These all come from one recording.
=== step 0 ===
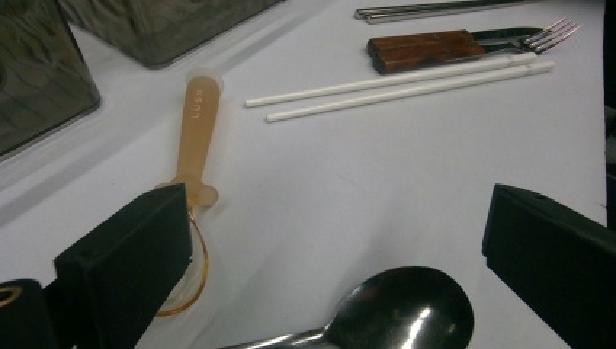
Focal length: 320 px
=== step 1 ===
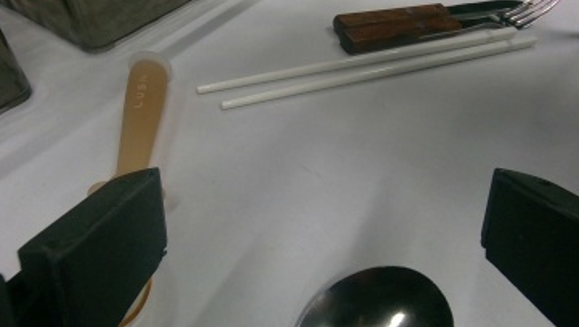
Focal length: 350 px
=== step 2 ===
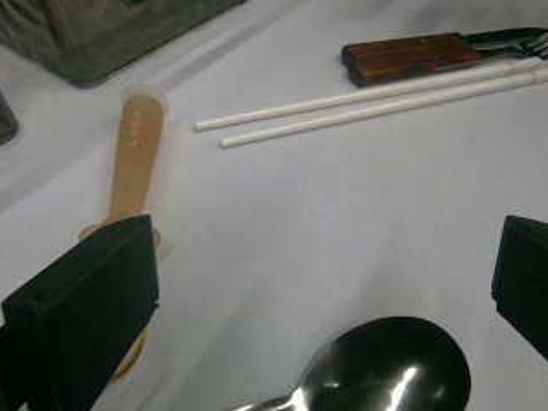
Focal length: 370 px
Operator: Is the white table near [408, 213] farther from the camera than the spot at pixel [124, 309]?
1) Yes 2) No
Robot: 1
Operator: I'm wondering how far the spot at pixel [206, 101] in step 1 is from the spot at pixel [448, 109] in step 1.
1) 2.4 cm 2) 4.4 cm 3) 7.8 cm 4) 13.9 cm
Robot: 4
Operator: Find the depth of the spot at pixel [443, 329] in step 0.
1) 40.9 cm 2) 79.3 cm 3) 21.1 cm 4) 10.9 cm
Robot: 4
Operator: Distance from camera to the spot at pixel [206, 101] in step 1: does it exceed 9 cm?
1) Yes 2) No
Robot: 1
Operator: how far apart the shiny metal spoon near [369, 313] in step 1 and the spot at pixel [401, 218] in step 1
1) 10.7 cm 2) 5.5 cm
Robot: 2
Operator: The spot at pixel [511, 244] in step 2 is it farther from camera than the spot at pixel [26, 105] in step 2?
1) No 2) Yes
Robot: 1
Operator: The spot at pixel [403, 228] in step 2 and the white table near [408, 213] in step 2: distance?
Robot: 1.0 cm
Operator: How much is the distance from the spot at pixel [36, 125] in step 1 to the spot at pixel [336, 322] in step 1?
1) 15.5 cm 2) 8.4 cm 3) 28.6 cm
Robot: 1
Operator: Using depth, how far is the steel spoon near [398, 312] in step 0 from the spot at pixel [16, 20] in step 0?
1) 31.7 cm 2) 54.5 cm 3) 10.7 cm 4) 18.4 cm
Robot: 4
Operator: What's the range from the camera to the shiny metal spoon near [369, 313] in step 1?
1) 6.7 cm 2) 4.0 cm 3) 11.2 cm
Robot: 3
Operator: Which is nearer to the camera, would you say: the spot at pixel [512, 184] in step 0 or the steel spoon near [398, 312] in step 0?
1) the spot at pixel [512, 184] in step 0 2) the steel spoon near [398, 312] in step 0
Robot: 2
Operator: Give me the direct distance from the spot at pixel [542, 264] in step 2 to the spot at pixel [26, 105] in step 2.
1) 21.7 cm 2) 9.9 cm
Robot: 1
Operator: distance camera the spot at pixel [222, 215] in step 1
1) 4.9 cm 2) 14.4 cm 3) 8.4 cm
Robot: 2
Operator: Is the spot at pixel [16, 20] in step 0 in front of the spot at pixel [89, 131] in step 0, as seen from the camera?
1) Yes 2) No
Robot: 1
